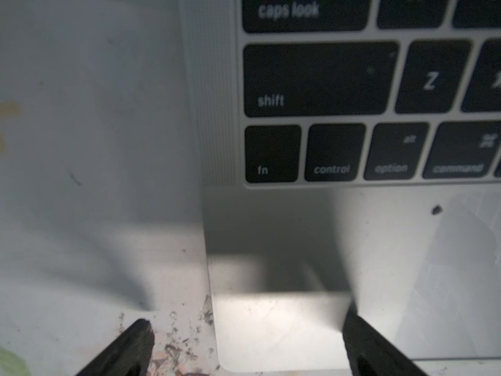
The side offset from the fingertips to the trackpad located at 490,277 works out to 0.10 m to the right.
